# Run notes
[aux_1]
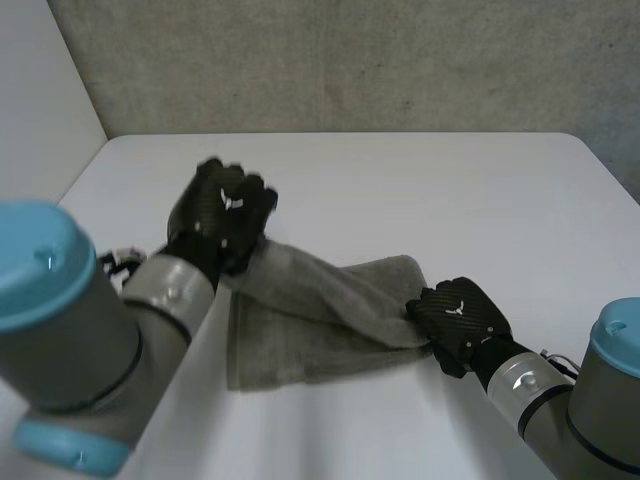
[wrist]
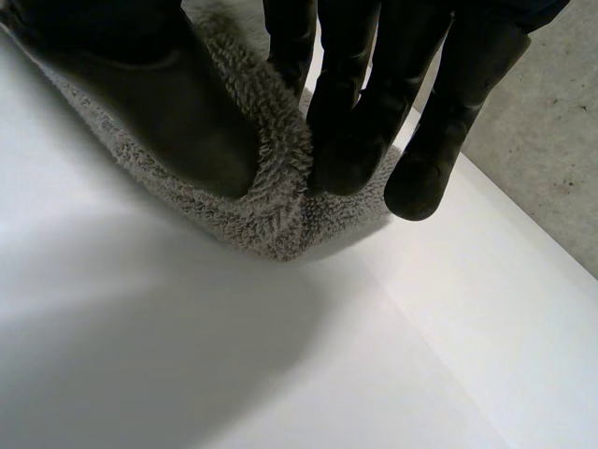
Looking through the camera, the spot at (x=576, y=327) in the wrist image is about 40.6 cm away.
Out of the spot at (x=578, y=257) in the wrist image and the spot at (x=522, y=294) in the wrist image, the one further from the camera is the spot at (x=578, y=257) in the wrist image.
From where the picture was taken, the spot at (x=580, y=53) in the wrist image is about 55.8 cm away.
